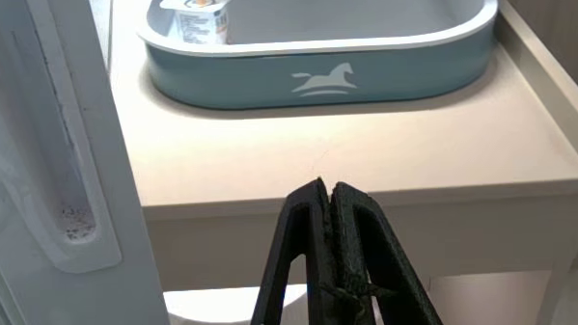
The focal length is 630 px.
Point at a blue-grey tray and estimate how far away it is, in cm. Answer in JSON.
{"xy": [323, 71], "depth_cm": 53.7}
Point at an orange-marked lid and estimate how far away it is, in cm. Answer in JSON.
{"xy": [202, 13], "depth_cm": 57.9}
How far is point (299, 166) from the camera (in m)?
0.490
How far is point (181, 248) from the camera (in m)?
0.493
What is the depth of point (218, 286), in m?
0.523
